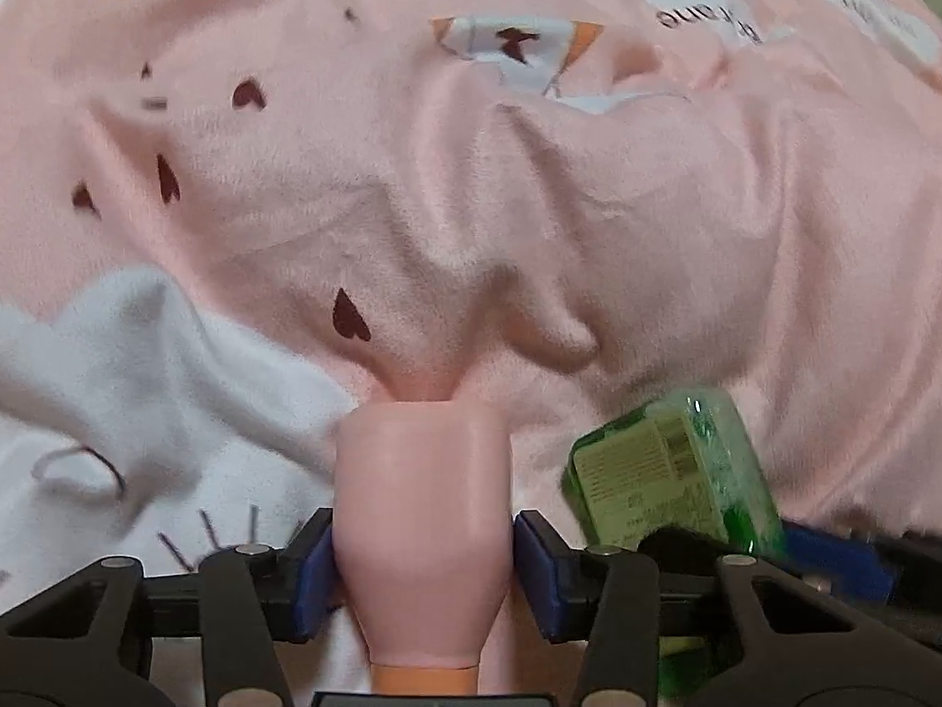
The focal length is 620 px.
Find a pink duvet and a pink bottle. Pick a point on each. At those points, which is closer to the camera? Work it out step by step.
Pink duvet: at (166, 147), depth ≈ 15.5 cm
Pink bottle: at (424, 555), depth ≈ 12.3 cm
Depths: 12.3 < 15.5
Closer: pink bottle
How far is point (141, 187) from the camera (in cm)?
15.7
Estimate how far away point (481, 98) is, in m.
0.168
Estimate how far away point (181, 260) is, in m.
0.155
